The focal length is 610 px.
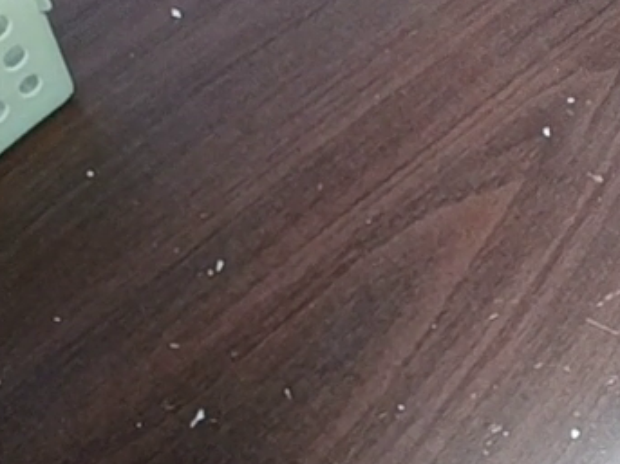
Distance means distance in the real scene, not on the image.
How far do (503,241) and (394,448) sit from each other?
78 mm

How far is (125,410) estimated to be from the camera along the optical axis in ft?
0.555

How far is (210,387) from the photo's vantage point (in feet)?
0.569

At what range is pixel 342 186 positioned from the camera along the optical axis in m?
0.202

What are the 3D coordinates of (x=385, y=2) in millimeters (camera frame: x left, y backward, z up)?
(-32, -239, 95)

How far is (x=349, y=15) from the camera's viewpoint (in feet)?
0.773

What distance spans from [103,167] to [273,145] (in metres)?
0.060

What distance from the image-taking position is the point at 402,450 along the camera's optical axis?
16.8 cm

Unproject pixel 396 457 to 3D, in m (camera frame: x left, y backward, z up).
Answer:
(-0.026, -0.167, -0.065)

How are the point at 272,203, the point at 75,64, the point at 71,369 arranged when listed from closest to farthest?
the point at 71,369, the point at 272,203, the point at 75,64

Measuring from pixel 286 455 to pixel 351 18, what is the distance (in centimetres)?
16.7

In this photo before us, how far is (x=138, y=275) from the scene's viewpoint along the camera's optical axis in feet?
0.613

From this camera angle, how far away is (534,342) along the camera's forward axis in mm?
183

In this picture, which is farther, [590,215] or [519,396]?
[590,215]

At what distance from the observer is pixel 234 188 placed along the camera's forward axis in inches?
7.90

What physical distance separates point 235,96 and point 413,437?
0.132 m

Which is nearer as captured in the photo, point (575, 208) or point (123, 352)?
point (123, 352)

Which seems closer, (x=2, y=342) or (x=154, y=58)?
(x=2, y=342)

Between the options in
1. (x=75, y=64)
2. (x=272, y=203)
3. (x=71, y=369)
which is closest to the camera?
(x=71, y=369)

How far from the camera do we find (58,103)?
0.206 metres

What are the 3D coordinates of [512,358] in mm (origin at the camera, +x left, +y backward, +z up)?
(-64, -181, -38)

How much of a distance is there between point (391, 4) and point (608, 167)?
0.351 ft

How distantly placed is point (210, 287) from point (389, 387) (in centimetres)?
6.3
